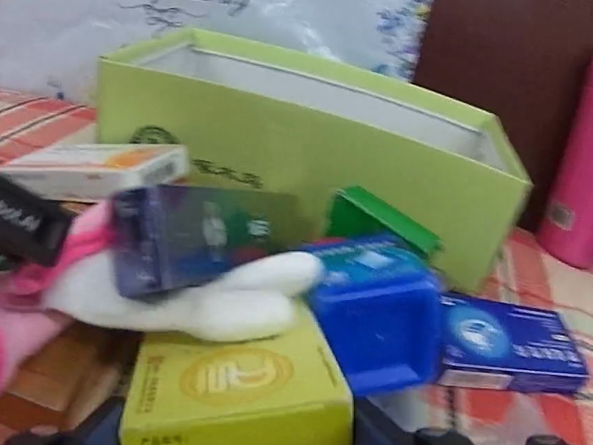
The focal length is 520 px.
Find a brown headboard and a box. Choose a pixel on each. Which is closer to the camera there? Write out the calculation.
Brown headboard: pixel (510, 42), depth ≈ 37.8 cm
Box: pixel (205, 408), depth ≈ 12.5 cm
Comparison: 12.5 < 37.8
Closer: box
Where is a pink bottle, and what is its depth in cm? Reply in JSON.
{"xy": [587, 191], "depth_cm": 36.8}
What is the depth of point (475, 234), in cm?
29.3
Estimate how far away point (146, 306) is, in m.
0.179
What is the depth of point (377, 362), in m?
0.203
